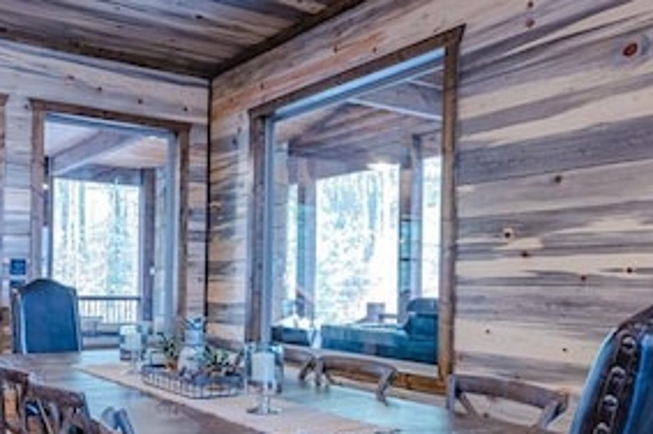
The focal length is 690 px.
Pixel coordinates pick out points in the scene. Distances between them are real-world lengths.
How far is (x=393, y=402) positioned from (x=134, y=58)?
366 cm

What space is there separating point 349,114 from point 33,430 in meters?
3.12

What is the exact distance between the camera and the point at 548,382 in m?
3.17

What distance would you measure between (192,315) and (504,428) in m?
3.58

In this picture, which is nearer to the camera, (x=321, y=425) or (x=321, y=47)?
(x=321, y=425)

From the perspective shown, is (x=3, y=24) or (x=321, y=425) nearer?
(x=321, y=425)

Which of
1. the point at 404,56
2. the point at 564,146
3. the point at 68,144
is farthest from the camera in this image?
the point at 68,144

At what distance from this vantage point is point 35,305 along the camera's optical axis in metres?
4.06

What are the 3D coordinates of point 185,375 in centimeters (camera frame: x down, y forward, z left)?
(62, 263, 56)

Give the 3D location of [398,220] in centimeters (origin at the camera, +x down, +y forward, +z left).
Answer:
(4, 462, -43)

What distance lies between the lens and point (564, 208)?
3.21m

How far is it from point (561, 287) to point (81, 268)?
21.4ft

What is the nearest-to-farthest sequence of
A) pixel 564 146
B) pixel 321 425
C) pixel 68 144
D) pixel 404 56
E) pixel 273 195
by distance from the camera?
pixel 321 425 < pixel 564 146 < pixel 404 56 < pixel 273 195 < pixel 68 144

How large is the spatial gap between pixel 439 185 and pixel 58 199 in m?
5.76

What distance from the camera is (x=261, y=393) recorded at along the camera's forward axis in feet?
7.78

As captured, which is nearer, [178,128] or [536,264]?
[536,264]

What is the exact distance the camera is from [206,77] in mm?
5657

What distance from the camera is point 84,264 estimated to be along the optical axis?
8298mm

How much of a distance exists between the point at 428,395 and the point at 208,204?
2.61 metres

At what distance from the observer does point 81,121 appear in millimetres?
4991

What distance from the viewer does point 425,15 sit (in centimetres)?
395

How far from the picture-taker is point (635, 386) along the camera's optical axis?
1.18m

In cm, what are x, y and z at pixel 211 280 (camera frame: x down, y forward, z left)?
(52, 553, 95)
